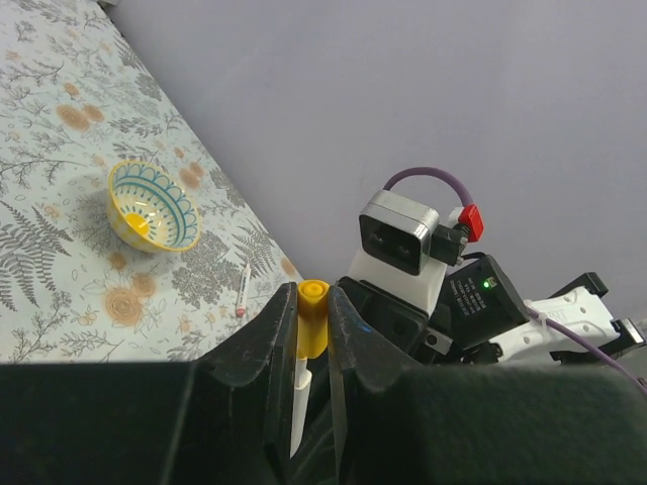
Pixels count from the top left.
From where the picture was taken, the spot at pixel [544, 335] is about 40cm away.
From where the picture was taken, the spot at pixel [260, 160] is about 77cm away.
From where the picture was taken, the spot at pixel [603, 259] is about 67cm away.
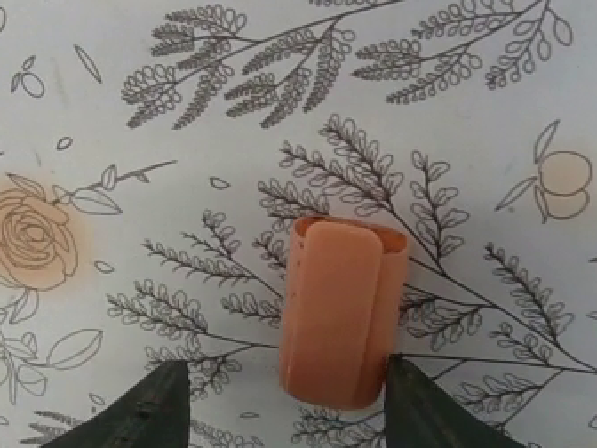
From where the picture was taken, the spot at pixel [39, 61] is about 15cm away.
From where the picture was taken, the spot at pixel [50, 272] is about 17cm away.
From where the picture was taken, the spot at pixel [505, 201] is about 14cm away.
